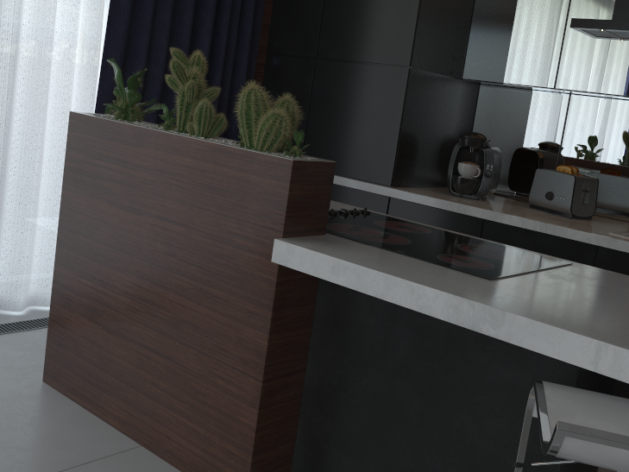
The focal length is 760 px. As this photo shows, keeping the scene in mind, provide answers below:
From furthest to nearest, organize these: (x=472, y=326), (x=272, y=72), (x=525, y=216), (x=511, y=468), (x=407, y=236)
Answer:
(x=272, y=72)
(x=525, y=216)
(x=407, y=236)
(x=511, y=468)
(x=472, y=326)

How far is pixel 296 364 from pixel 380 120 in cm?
176

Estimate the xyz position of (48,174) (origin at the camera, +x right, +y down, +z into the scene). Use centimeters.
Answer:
(-119, -27, 340)

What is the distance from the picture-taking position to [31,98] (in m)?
3.22

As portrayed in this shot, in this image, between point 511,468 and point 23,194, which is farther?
point 23,194

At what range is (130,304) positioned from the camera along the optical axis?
2390mm

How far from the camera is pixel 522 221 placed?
3123 mm

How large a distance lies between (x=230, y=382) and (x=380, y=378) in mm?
415

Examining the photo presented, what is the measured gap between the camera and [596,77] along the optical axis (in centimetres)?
340

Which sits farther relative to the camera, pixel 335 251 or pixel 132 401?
pixel 132 401

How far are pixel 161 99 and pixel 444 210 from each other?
1.48 meters

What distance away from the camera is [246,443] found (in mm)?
2084

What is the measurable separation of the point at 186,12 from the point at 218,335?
6.73ft

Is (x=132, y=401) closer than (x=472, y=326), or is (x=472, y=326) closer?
(x=472, y=326)

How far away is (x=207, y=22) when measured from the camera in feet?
12.2

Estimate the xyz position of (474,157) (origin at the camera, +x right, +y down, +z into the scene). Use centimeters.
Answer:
(76, -37, 361)

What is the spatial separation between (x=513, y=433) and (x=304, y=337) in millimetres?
626

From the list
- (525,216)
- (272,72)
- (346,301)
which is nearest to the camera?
(346,301)

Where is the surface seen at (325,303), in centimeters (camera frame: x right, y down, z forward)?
(3, 18, 211)

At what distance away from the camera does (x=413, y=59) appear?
3477 millimetres

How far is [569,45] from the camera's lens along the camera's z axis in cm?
346

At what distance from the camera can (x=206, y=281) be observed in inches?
85.0

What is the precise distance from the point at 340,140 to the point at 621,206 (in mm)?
1363
